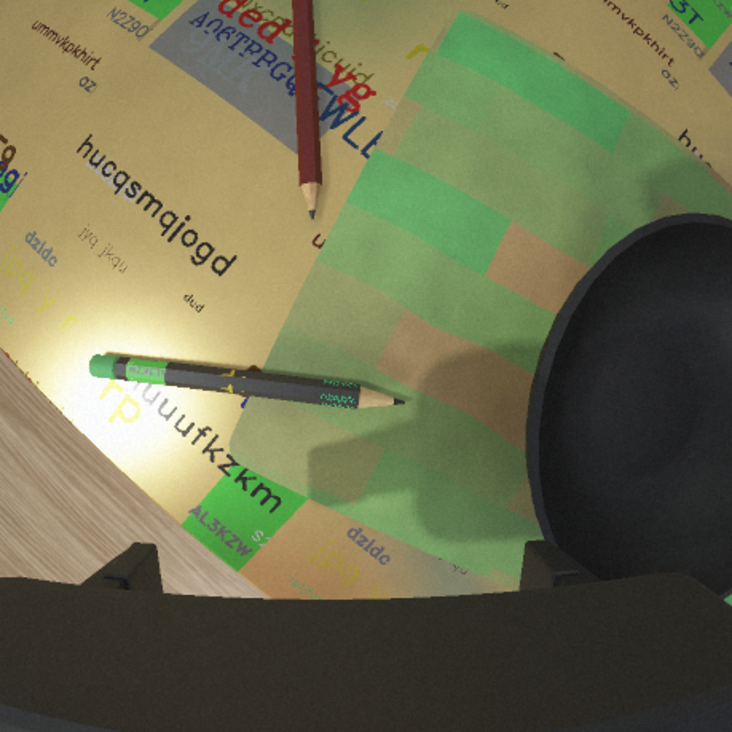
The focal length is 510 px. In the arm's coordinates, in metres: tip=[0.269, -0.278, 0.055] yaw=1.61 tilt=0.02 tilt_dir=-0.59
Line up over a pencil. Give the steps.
Pencil: at (238, 381)
Going straight down, the gripper lands at: (342, 496)
Gap right in the picture ≈ -0.035 m
Gap up in the picture ≈ 0.044 m
Picture right, in the arm's axes = (cos(yaw), sin(yaw)) = (cos(1.61), sin(1.61)) = (-0.039, 0.999)
Picture up, in the arm's axes = (-sin(yaw), cos(yaw)) = (-0.999, -0.039)
Move = gap right * picture right + gap up * picture up = -0.035 * (-0.039, 0.999) + 0.044 * (-0.999, -0.039) = (-0.043, -0.037) m
New position = tip + move = (0.269, -0.278) + (-0.043, -0.037) = (0.226, -0.315) m
Distance to move = sqrt((-0.043)^2 + (-0.037)^2) = 0.057 m
Lined up before moving (within 0.02 m)? 0.057 >= 0.02, so no
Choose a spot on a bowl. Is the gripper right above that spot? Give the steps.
Bowl: at (680, 405)
Going straight down, the gripper lands at: (342, 496)
Gap right in the picture ≈ 0.138 m
Gap up in the picture ≈ 0.034 m
Picture right, in the arm's axes = (cos(yaw), sin(yaw)) = (cos(1.61), sin(1.61)) = (-0.039, 0.999)
Picture up, in the arm's axes = (-sin(yaw), cos(yaw)) = (-0.999, -0.039)
Move = gap right * picture right + gap up * picture up = 0.138 * (-0.039, 0.999) + 0.034 * (-0.999, -0.039) = (-0.039, 0.137) m
New position = tip + move = (0.269, -0.278) + (-0.039, 0.137) = (0.230, -0.141) m
Distance to move = sqrt((-0.039)^2 + 0.137^2) = 0.142 m
Lined up (within 0.02 m)? 0.142 >= 0.02, so no
